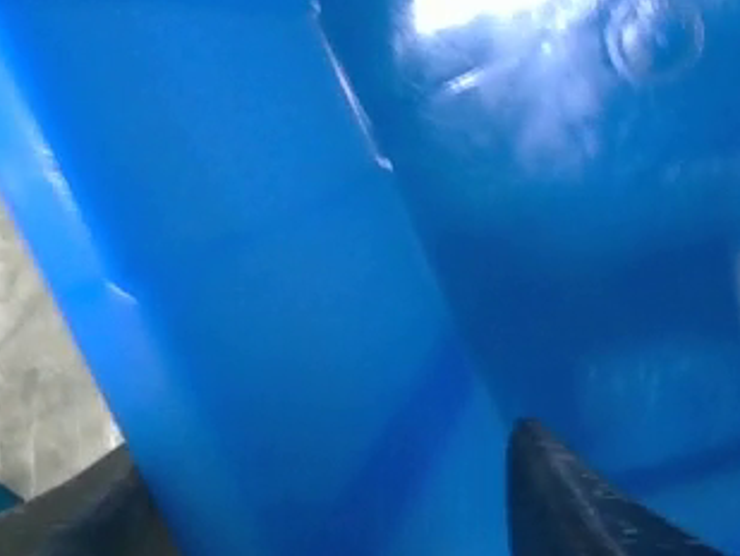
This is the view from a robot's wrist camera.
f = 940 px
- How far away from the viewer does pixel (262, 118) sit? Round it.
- 6 inches
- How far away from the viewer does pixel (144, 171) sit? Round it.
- 5 inches
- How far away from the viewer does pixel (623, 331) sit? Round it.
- 8 inches
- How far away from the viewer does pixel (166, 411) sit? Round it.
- 4 inches
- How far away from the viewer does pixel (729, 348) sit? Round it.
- 8 inches
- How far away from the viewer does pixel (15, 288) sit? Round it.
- 10 inches
